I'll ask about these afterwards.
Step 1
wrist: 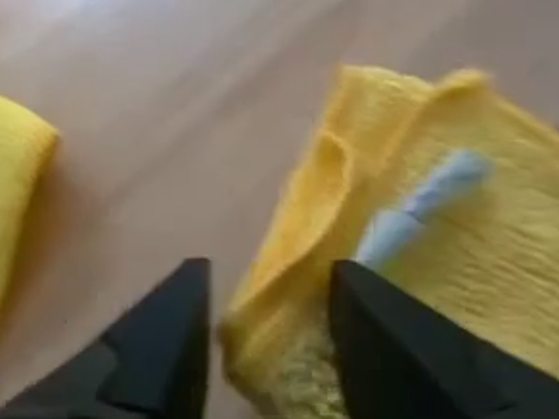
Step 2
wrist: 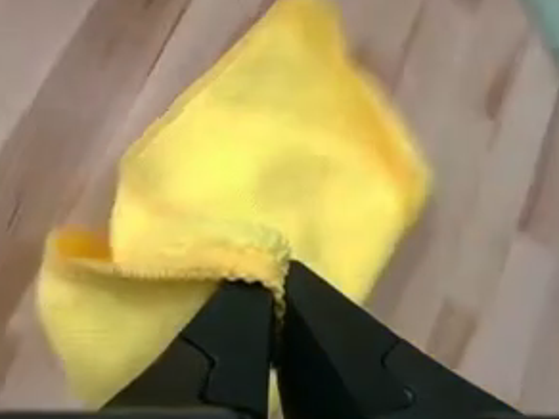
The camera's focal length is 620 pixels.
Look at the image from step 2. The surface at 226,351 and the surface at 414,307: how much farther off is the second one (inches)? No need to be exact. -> 13 inches
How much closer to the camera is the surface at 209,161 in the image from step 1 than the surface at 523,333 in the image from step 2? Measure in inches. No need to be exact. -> 10 inches
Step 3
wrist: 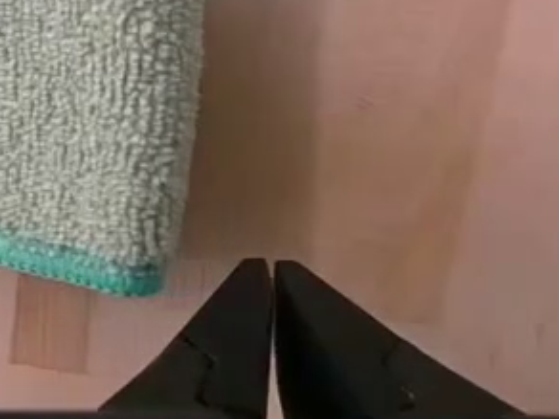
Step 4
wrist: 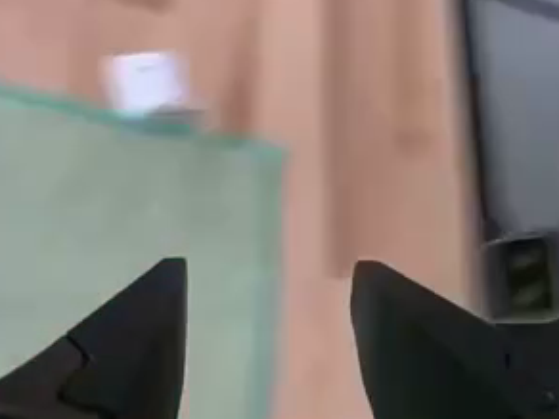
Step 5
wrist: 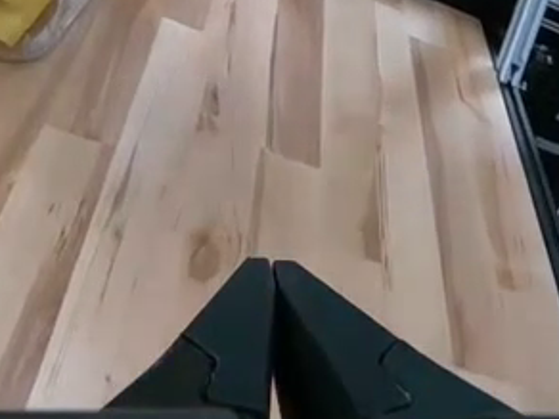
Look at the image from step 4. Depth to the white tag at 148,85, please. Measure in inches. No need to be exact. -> 11 inches
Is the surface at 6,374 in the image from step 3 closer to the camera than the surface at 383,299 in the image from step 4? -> no
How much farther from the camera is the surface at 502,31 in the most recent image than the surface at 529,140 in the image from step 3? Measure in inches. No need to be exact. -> 20 inches
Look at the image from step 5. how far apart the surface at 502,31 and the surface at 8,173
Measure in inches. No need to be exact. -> 20 inches
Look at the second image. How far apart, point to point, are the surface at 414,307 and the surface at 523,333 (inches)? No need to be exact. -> 4 inches
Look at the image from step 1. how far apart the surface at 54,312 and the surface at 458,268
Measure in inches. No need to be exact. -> 4 inches
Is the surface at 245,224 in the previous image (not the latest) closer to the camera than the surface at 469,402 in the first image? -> no
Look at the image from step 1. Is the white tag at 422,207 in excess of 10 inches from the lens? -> no
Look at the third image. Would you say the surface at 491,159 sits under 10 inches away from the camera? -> yes
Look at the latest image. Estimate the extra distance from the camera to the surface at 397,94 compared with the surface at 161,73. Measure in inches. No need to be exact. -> 4 inches
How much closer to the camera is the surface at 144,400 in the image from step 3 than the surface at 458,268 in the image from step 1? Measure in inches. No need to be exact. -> 2 inches
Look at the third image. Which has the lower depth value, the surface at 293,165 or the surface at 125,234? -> the surface at 125,234
